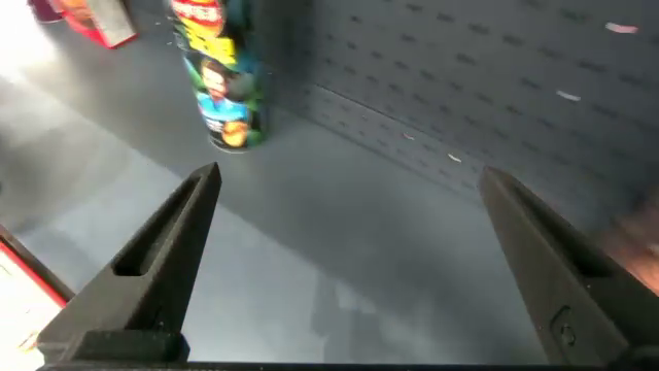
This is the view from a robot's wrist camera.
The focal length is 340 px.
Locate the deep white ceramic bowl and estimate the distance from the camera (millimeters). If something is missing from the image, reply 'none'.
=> none
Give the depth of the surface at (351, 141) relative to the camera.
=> About 393 millimeters.
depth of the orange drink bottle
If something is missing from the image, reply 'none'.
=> none
